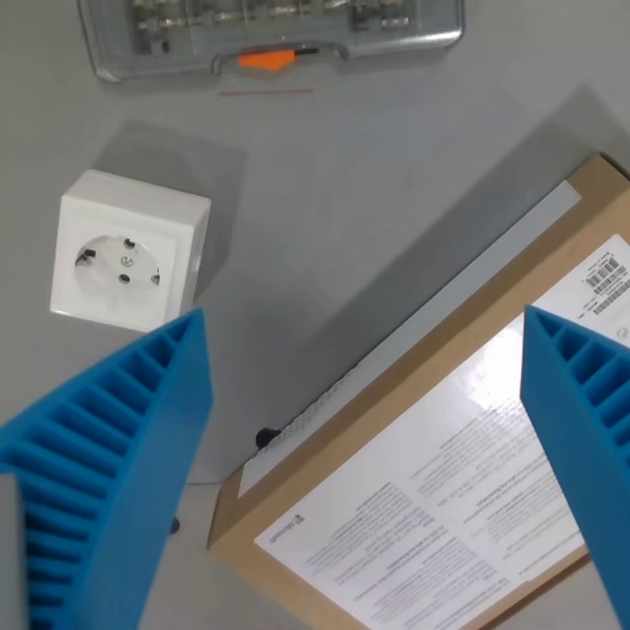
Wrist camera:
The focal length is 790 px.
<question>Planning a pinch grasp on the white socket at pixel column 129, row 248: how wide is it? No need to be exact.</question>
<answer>7 centimeters</answer>
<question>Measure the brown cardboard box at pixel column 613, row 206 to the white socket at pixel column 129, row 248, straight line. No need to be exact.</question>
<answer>23 centimeters</answer>
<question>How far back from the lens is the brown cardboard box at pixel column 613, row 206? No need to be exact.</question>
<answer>35 centimeters</answer>
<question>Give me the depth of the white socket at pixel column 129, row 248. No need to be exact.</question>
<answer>39 centimeters</answer>
